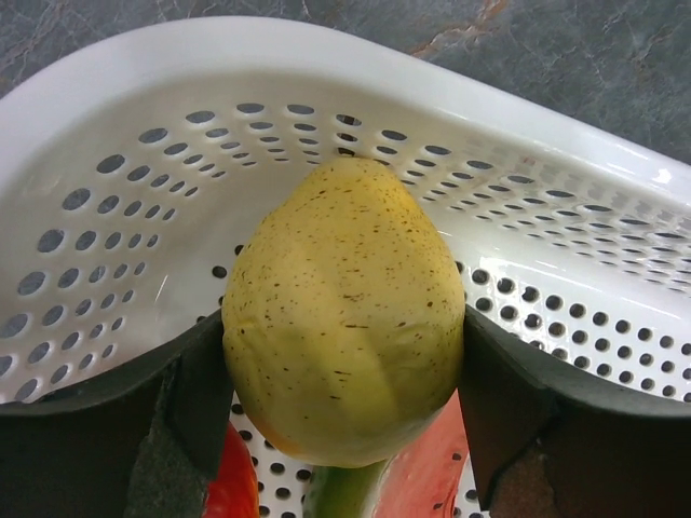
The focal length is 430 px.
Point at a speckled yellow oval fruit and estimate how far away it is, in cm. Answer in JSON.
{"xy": [343, 291], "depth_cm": 10.2}
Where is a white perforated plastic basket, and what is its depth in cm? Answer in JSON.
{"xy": [140, 65], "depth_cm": 8.3}
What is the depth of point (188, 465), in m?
0.097
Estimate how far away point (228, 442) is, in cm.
15.7
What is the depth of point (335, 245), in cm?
10.7
